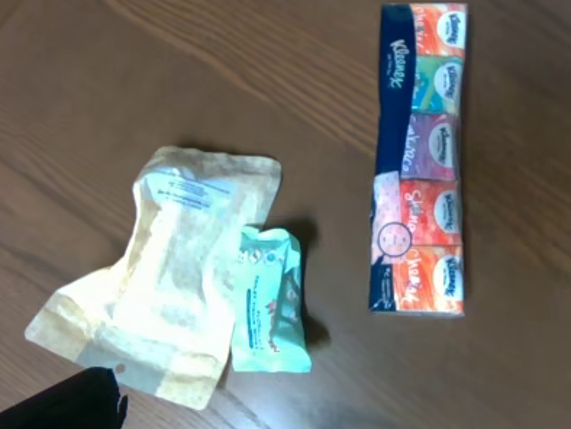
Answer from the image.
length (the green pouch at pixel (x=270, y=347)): 12 centimeters
